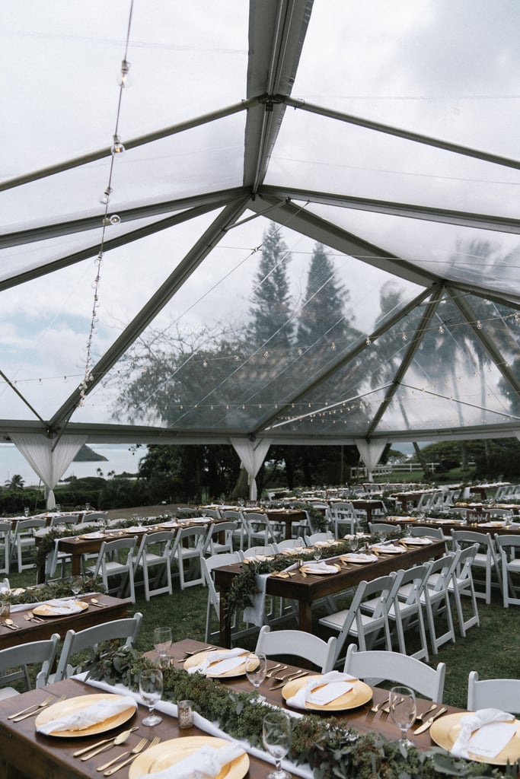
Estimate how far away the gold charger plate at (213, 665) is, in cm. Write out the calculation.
Edges: (183, 667), (246, 662)
Actual size ≈ 29.5 cm
Size in pixels = sqrt((246 - 183)^2 + (667 - 662)^2) = 63 px
Focal length ≈ 540 px
Depth = focal length * actual size / size in pixels = 540 * 29.5 / 63 = 252.9 cm
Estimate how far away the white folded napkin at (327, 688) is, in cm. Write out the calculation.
Edges: (286, 700), (357, 680)
Actual size ≈ 29.9 cm
Size in pixels = sqrt((357 - 286)^2 + (700 - 680)^2) = 74 px
Depth = focal length * actual size / size in pixels = 540 * 29.9 / 74 = 218.2 cm
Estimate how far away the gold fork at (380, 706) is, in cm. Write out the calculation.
Edges: (386, 695), (386, 716)
Actual size ≈ 8.0 cm
Size in pixels = 716 - 695 = 21 px
Depth = focal length * actual size / size in pixels = 540 * 8.0 / 21 = 205.7 cm
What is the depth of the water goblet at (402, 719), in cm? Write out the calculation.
Edges: (401, 686), (405, 745)
Actual size ≈ 18.9 cm
Size in pixels = sqrt((405 - 401)^2 + (745 - 686)^2) = 59 px
Depth = focal length * actual size / size in pixels = 540 * 18.9 / 59 = 173.0 cm
